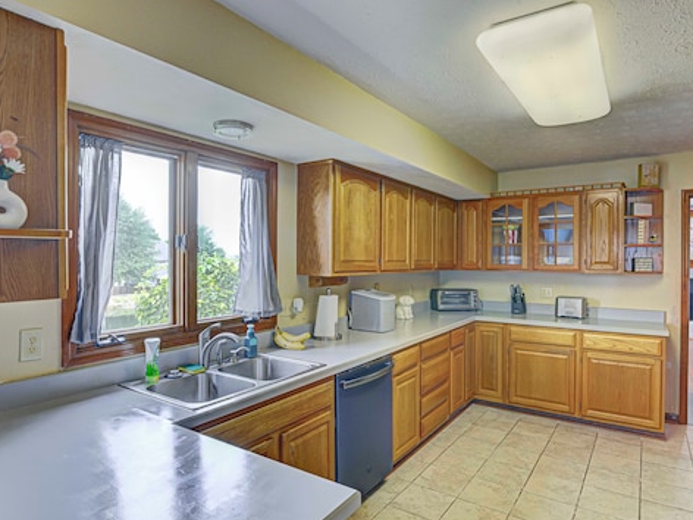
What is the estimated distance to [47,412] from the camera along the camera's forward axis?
1579 mm

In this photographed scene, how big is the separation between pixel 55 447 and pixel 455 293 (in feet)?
12.6

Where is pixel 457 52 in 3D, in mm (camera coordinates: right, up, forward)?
(477, 898, 1954)

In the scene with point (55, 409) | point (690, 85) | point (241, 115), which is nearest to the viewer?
point (55, 409)

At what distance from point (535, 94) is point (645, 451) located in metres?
2.78

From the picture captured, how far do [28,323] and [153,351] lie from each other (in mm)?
492

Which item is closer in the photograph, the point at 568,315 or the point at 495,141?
the point at 495,141

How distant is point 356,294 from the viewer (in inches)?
131

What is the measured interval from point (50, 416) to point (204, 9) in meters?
1.52

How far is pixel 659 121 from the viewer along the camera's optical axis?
291cm

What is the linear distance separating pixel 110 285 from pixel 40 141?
2.86 ft

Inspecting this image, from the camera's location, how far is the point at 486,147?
3.60 metres

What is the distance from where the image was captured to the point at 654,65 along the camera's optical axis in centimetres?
211

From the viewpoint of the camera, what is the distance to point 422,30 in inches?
69.6

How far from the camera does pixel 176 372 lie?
6.89 ft

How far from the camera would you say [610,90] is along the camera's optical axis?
2.41 meters

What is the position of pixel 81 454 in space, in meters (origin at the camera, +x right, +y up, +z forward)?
(-0.77, -0.56, 1.25)

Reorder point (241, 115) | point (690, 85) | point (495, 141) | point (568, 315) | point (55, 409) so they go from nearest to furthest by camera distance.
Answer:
1. point (55, 409)
2. point (241, 115)
3. point (690, 85)
4. point (495, 141)
5. point (568, 315)

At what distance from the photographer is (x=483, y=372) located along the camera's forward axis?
4146 millimetres

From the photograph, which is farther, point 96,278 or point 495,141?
point 495,141

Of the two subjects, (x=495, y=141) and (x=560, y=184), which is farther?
(x=560, y=184)

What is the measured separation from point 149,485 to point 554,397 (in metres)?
3.59

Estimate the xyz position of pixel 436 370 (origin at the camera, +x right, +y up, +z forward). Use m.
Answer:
(0.69, -0.85, 3.42)
